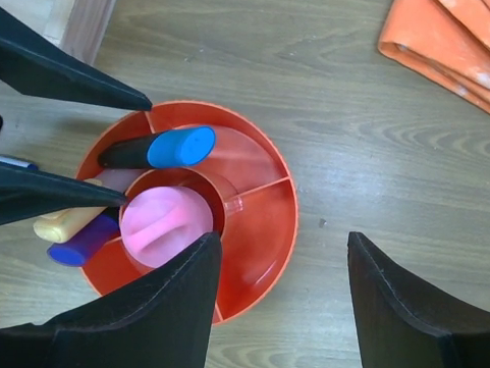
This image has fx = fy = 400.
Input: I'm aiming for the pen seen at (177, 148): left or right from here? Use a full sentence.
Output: Compared with the jaws, the pen seen at (177, 148) is off to the left.
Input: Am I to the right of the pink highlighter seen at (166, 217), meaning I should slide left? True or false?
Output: True.
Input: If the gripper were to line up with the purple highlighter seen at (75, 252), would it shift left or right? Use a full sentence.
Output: To bring the tool in line with the purple highlighter seen at (75, 252), nudge it left.
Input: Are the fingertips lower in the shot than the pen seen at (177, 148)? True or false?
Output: True.
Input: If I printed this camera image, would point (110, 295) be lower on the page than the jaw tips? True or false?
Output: True.
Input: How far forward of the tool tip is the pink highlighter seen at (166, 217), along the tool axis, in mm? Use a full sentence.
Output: To be level with the pink highlighter seen at (166, 217), the gripper must still advance 33 mm.
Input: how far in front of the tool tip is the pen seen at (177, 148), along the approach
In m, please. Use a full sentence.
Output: The approach-axis offset between the TCP and the pen seen at (177, 148) is 0.066 m.
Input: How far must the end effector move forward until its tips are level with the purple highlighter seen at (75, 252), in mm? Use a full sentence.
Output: The gripper's remaining advance to be level with the purple highlighter seen at (75, 252) is 40 mm.
